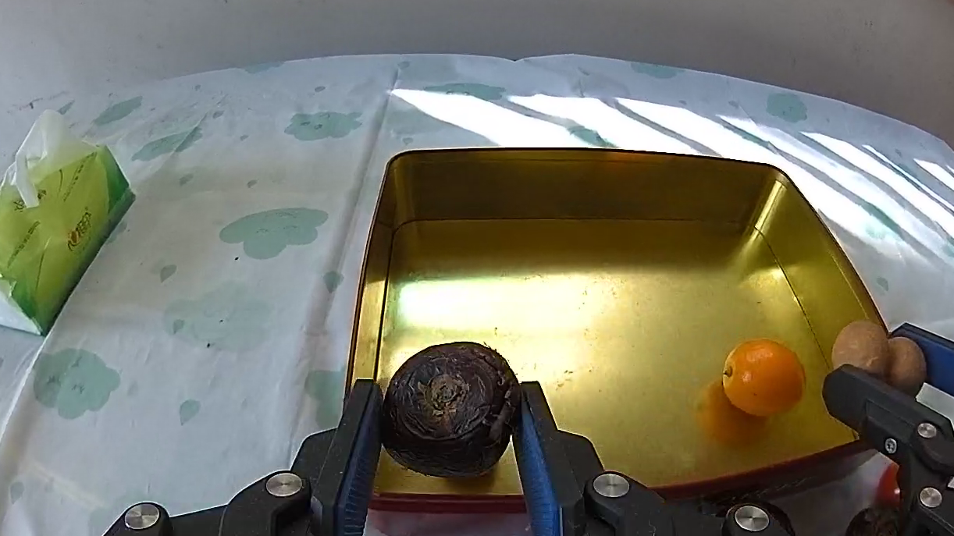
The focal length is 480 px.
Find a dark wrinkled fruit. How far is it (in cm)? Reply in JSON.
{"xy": [449, 409], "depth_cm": 10.8}
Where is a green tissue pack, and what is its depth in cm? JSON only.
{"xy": [45, 240], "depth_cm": 22.3}
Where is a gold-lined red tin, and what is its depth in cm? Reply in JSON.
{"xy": [599, 178], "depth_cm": 25.3}
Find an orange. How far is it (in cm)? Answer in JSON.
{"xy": [763, 377], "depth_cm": 16.6}
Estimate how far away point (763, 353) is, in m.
0.170
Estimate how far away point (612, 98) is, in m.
0.384
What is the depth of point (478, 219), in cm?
27.6
